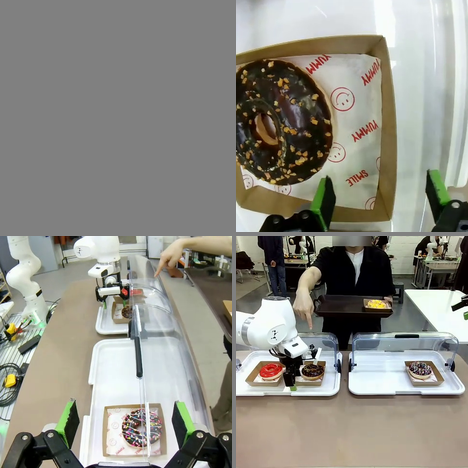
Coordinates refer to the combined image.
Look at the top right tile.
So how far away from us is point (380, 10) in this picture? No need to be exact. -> 12 cm
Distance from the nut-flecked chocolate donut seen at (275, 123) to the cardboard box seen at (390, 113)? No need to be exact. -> 7 cm
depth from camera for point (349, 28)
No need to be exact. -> 13 cm
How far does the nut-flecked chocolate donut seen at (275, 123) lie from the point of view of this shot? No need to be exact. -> 12 cm
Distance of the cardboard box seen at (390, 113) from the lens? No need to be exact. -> 12 cm
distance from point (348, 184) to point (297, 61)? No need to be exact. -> 11 cm
